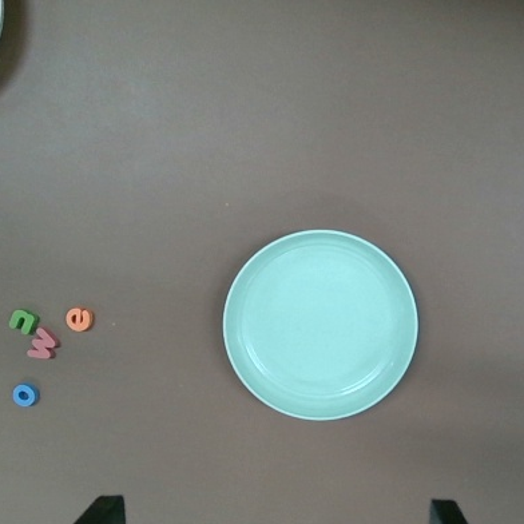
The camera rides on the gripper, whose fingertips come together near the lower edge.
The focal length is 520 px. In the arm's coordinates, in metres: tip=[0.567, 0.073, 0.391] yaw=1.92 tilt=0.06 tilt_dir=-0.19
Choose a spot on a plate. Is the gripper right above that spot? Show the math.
Plate: pixel (320, 313)
Spot straight below the gripper: (313, 317)
Error right in the picture ≈ 0.007 m
Error up in the picture ≈ 0.005 m
Picture right, in the arm's axes = (cos(yaw), sin(yaw)) = (cos(1.92), sin(1.92)) = (-0.342, 0.940)
Picture up, in the arm's axes = (-sin(yaw), cos(yaw)) = (-0.940, -0.342)
Move = error right * picture right + error up * picture up = 0.007 * (-0.342, 0.940) + 0.005 * (-0.940, -0.342) = (-0.007, 0.005) m
Target = tip + move = (0.567, 0.073) + (-0.007, 0.005) = (0.560, 0.078) m
Distance to move = sqrt((-0.007)^2 + 0.005^2) = 0.009 m
Lined up (within 0.02 m)? 0.009 < 0.02, so yes
